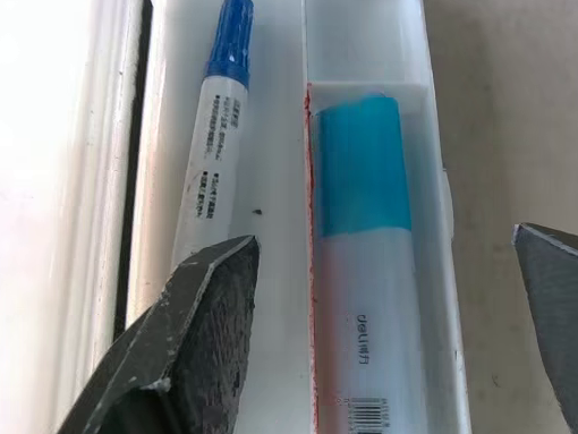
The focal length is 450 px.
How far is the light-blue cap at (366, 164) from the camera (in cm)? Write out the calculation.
True span ≈ 2.3 cm
Endpoints: (318, 168), (404, 161)
Apparent span = √((404 - 318)² + (168 - 161)²) = 86 px
Depth = focal length · true span / apparent span = 450 · 2.3 / 86 = 12.0 cm
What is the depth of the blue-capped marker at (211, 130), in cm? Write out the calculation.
True span ≈ 1.2 cm
Endpoints: (196, 128), (240, 135)
Apparent span = √((240 - 196)² + (135 - 128)²) = 45 px
Depth = focal length · true span / apparent span = 450 · 1.2 / 45 = 12.0 cm
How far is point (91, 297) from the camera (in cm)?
11.0
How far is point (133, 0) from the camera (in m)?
0.138
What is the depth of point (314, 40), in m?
0.150
